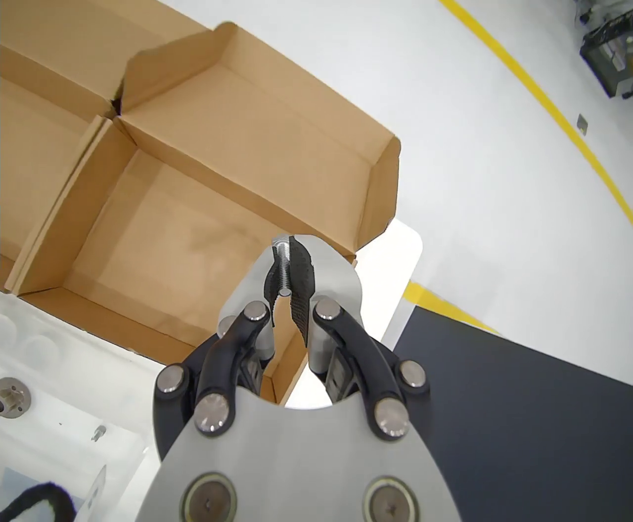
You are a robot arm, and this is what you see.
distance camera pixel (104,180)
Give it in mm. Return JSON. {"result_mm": 277}
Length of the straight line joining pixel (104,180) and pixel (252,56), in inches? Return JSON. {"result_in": 11.1}
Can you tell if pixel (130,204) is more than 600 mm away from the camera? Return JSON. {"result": false}
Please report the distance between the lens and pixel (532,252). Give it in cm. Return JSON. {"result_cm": 136.0}
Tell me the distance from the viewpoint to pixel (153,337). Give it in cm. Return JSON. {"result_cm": 29.3}
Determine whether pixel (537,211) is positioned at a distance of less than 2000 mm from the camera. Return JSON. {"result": true}
